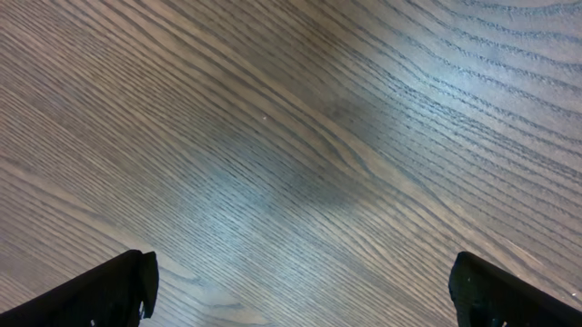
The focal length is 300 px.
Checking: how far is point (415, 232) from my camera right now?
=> Its depth is about 198 millimeters.
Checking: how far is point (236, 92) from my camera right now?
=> Its depth is about 184 millimeters.
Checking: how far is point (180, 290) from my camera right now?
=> Its depth is about 242 millimeters.
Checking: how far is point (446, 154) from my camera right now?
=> Its depth is about 179 millimeters.
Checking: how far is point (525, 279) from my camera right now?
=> Its depth is about 198 millimeters.
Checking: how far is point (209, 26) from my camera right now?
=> Its depth is about 174 millimeters.
